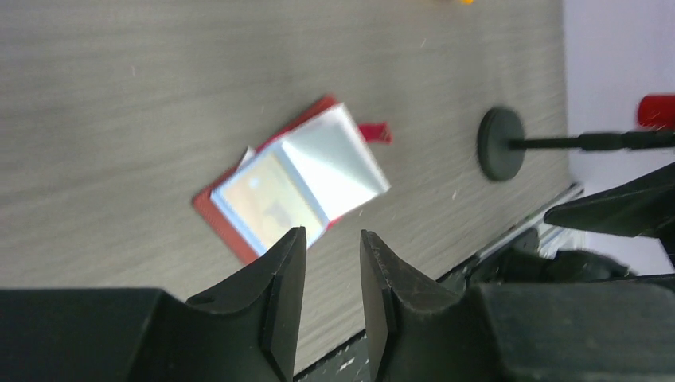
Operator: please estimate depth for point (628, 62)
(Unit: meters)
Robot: 0.573
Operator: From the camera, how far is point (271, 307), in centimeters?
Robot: 7.1
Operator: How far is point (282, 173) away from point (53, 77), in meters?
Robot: 0.164
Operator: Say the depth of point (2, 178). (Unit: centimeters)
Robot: 20.3
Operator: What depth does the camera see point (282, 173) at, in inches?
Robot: 11.6
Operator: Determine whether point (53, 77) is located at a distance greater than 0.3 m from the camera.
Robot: Nope
